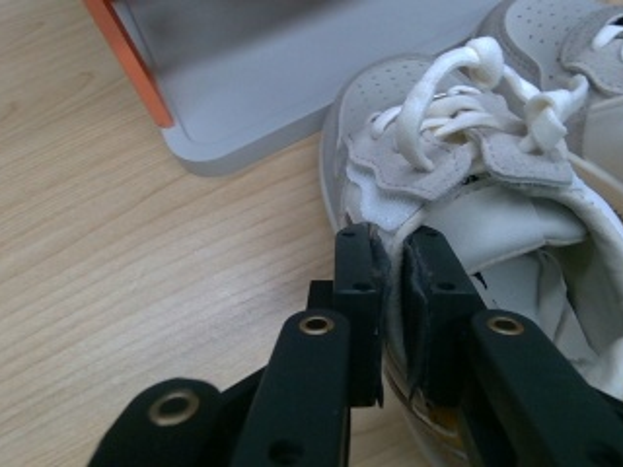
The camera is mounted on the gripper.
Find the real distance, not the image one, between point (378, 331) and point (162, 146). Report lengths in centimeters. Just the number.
16.8
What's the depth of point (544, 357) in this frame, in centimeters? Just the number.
6.0
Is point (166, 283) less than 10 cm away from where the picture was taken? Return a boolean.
false
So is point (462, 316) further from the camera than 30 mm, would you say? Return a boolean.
true
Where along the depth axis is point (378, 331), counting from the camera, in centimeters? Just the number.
7.8
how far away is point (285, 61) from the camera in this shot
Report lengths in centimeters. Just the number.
21.2
